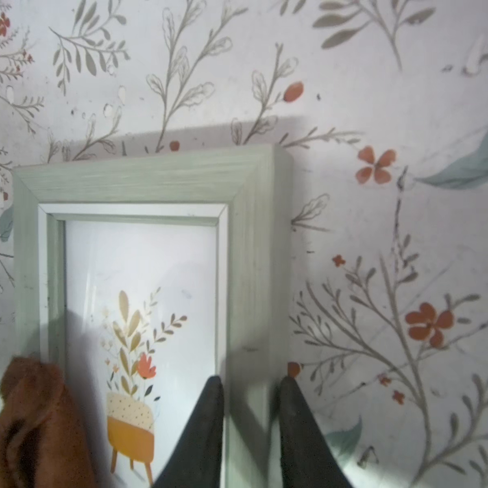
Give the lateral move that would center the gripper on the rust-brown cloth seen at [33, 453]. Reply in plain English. For the fingers to line up with the rust-brown cloth seen at [33, 453], the hand should shift 105 mm to the left.
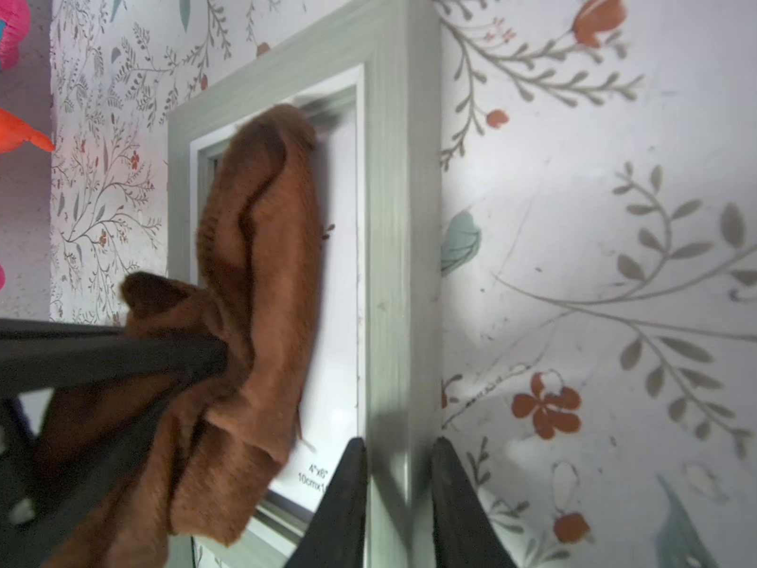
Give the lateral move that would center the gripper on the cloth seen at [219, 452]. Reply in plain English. For the fingers to line up with the cloth seen at [219, 452], the hand should shift 66 mm to the left.
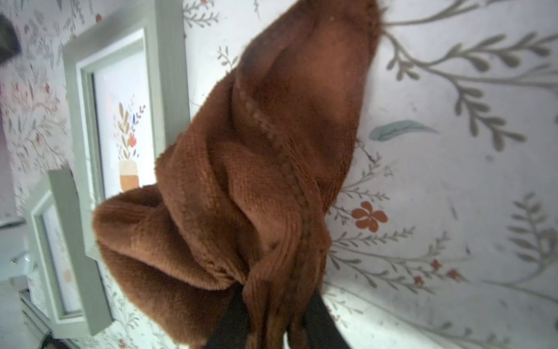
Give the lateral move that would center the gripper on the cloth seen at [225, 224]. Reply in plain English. For the fingers to line up with the cloth seen at [225, 224], the hand should shift 22 mm to the left.
